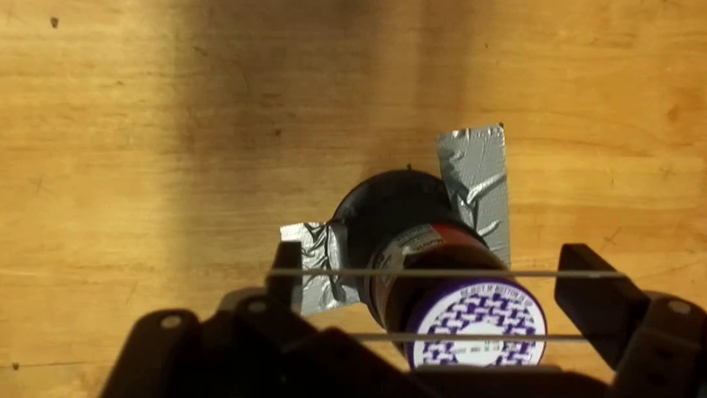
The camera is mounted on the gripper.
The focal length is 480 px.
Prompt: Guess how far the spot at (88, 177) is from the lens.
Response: 297 mm

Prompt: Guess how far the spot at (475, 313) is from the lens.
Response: 211 mm

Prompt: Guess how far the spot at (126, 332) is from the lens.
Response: 326 mm

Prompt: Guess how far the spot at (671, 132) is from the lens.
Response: 356 mm

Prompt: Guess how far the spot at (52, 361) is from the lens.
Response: 324 mm

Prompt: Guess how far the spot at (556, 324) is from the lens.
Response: 382 mm

